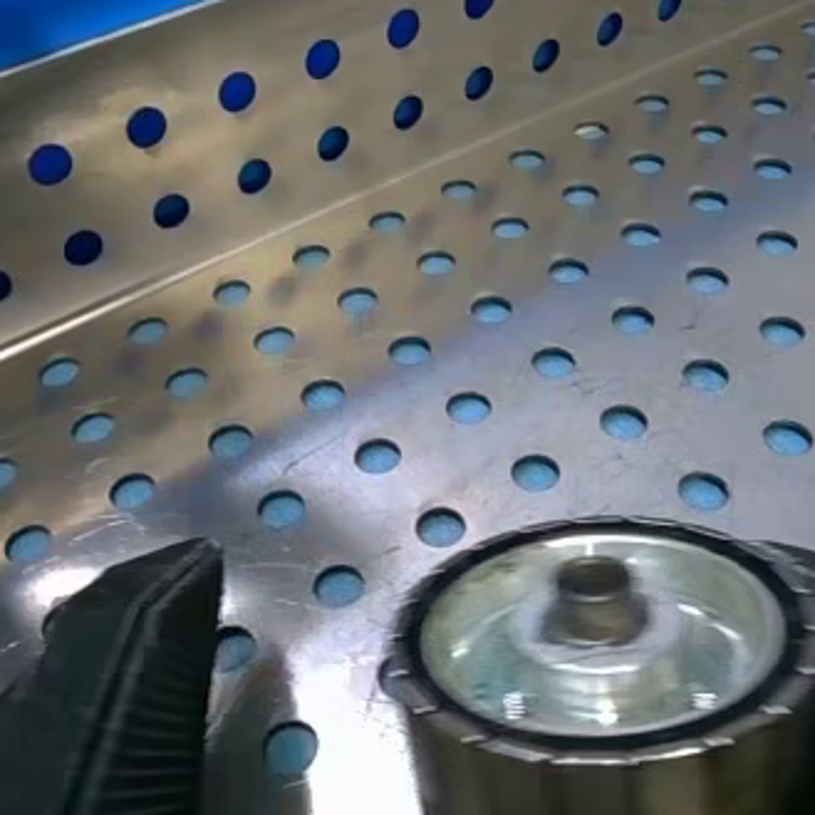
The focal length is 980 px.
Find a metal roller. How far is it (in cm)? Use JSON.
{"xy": [618, 736], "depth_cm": 7.2}
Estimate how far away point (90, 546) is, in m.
0.13
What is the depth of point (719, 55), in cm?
19.6
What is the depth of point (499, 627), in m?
0.08
